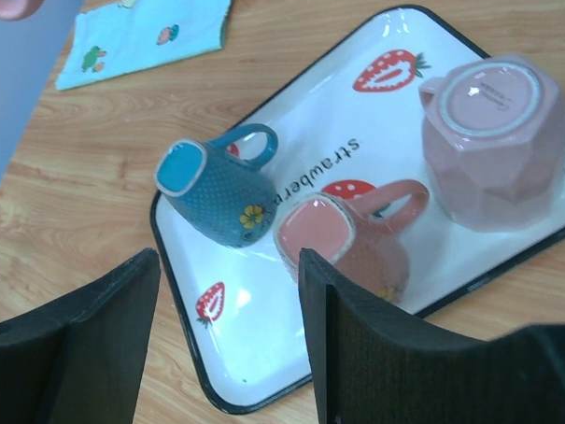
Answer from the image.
### distance camera the spot at pixel [75, 38]
(A) 45.3 cm
(B) 70.7 cm
B

### Could you tell me how far apart the spot at pixel [387, 341] and the spot at pixel [388, 51] really are?
(A) 38.8 cm
(B) 336.6 cm
(C) 79.7 cm
(D) 163.8 cm
A

### camera to the spot at pixel [23, 69] distance pls
(A) 39.8 cm
(B) 72.0 cm
B

### What is the distance between the camera and the spot at pixel [82, 9]?
(A) 75.0 cm
(B) 127.9 cm
A

